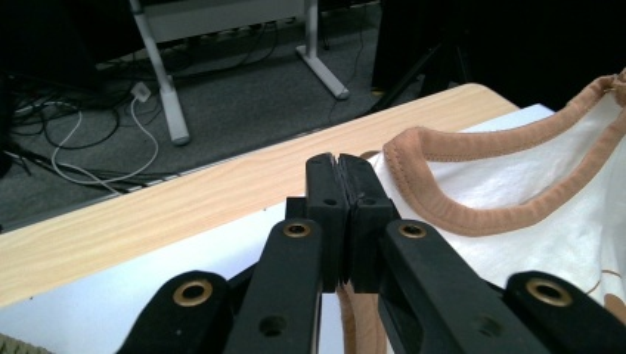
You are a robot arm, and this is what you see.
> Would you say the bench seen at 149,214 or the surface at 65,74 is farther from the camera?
the surface at 65,74
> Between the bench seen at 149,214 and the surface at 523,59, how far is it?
119.4 centimeters
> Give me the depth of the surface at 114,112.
142.5 centimeters
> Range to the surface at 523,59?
104.2 centimeters
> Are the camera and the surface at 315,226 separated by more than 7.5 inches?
no
